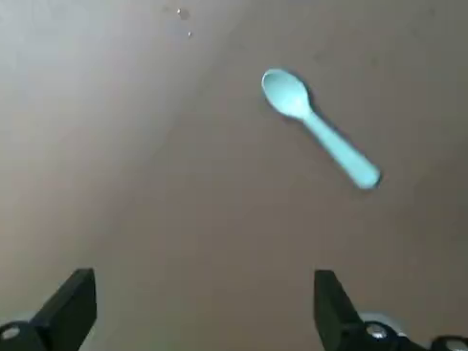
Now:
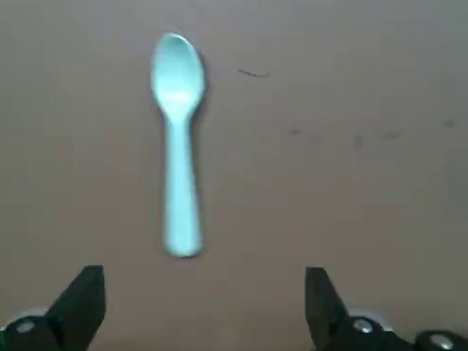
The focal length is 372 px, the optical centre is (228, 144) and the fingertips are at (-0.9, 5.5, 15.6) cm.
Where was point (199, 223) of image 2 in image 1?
[368, 162]
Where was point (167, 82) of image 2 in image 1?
[284, 100]
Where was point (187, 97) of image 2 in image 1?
[301, 99]
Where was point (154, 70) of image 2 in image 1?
[272, 100]
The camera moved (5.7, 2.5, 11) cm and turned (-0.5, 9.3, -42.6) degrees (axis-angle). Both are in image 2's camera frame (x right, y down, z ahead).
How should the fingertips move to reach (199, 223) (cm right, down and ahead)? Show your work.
Match in image 1: (368, 162)
Lens distortion: small
With the camera's turn undone = (368, 162) rotated by (0.5, -9.3, 42.6) degrees = (262, 224)
Shift in x = 262 - 199 = 63 px
Pixels from centre = 262 - 228 = 34 px
Depth = (focal length × move right - pixels from centre × move ahead) / shift = (372 × 5.7 - 34 × 11) / 63 = (2120.4 - 374) / 63 = 1746.4 / 63 = 27.7 cm
Right of the camera = (x - centre x) × depth / focal length = (199 - 228) × 27.7 / 372 = -2.2 cm
Down from the camera = (y - centre y) × depth / focal length = (223 - 144) × 27.7 / 372 = 5.9 cm
From the fingertips = (right, down, depth) - fingertips = (-2.2, 5.9, 27.7) - (-0.9, 5.5, 15.6) = (-1.3, 0.4, 12.1) cm
Between the fingers? no
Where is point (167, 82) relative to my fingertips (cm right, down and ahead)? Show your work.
Match in image 1: (284, 100)
Lens distortion: small
With the camera's turn undone = (284, 100) rotated by (0.5, -9.3, 42.6) degrees = (244, 125)
Shift in x = 244 - 167 = 77 px
Pixels from centre = 244 - 228 = 16 px
Depth = (focal length × move right - pixels from centre × move ahead) / shift = (372 × 5.7 - 16 × 11) / 77 = (2120.4 - 176) / 77 = 1944.4 / 77 = 25.3 cm
Right of the camera = (x - centre x) × depth / focal length = (167 - 228) × 25.3 / 372 = -4.1 cm
Down from the camera = (y - centre y) × depth / focal length = (82 - 144) × 25.3 / 372 = -4.2 cm
From the fingertips = (right, down, depth) - fingertips = (-4.1, -4.2, 25.3) - (-0.9, 5.5, 15.6) = (-3.2, -9.7, 9.7) cm
Between the fingers? no
